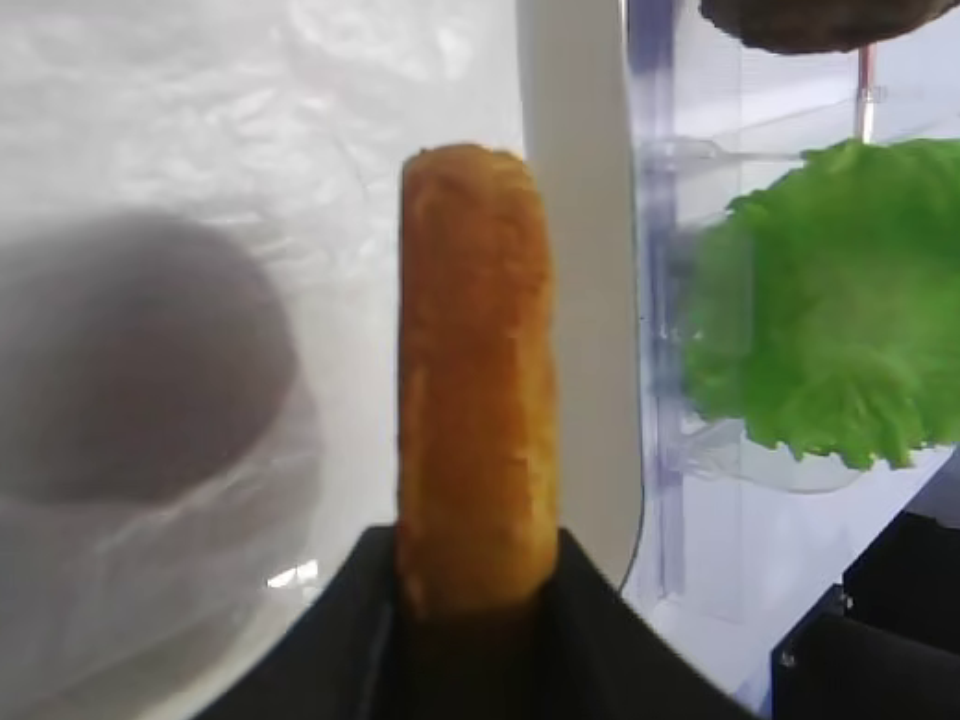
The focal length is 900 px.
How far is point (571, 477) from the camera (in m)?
0.267
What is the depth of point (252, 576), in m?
0.198
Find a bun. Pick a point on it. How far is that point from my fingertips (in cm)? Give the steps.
Where the fingertips would meet: pixel (473, 592), depth: about 12.1 cm
Bun: pixel (477, 397), depth: about 10.0 cm
Ahead = object depth - fingertip depth = 10.0 - 12.1 = -2.1 cm
Right of the fingertips: about 0.0 cm
Down from the fingertips: about -2.6 cm
Straight-line distance = sqrt(ahead^2 + right^2 + down^2) = sqrt((-2.1)^2 + 0.0^2 + (-2.6)^2) = 3.3 cm
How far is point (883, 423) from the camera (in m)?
0.297
